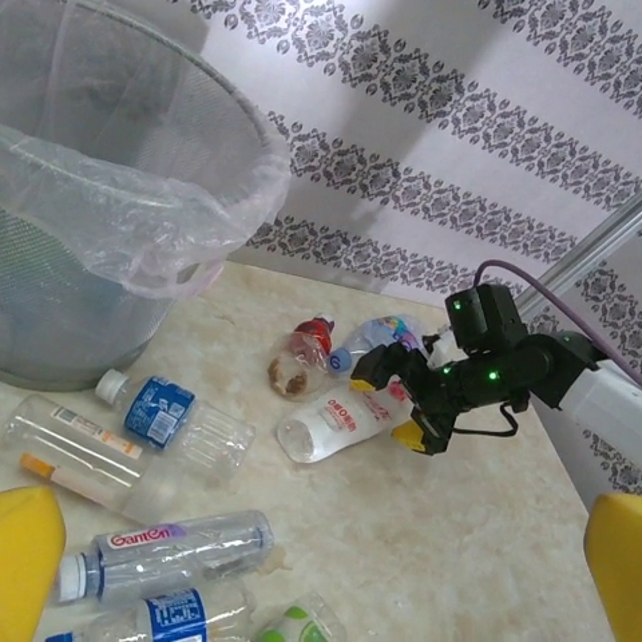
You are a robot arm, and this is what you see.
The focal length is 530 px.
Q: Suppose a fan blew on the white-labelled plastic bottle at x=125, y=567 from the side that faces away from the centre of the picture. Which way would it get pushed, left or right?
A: right
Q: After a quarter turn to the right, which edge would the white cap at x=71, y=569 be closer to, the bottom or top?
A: top
